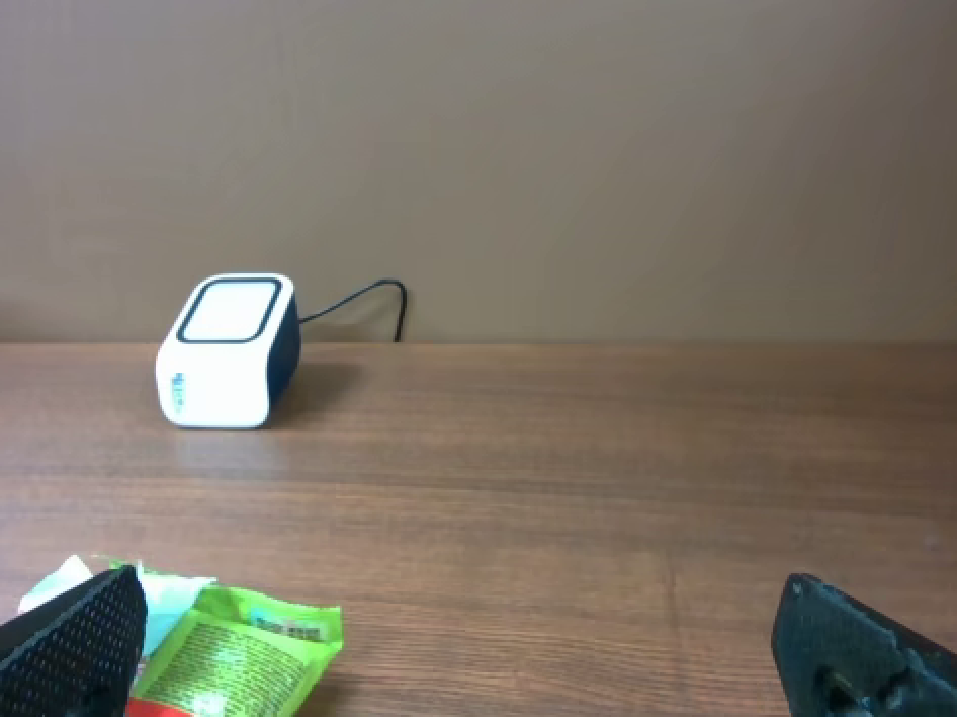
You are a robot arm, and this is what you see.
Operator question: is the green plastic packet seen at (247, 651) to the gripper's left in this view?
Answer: yes
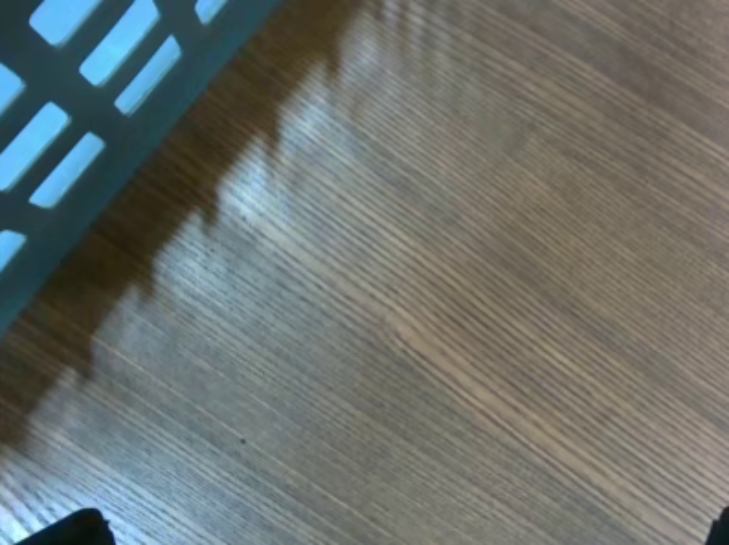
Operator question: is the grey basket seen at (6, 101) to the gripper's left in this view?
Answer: yes
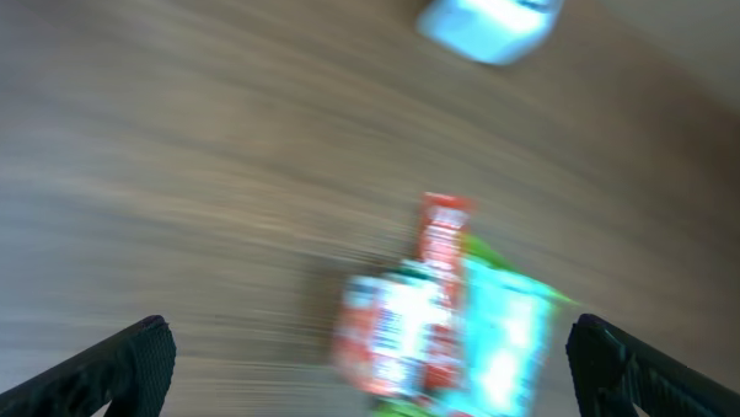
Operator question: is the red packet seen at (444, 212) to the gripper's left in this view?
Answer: no
